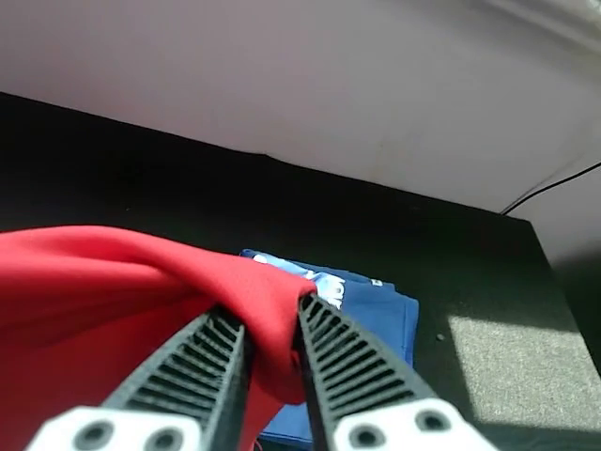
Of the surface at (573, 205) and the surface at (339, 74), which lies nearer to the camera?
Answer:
the surface at (339, 74)
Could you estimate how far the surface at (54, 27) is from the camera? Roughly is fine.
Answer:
0.41m
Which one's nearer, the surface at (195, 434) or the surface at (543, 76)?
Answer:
the surface at (195, 434)
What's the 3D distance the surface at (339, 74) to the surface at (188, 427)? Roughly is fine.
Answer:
0.41m
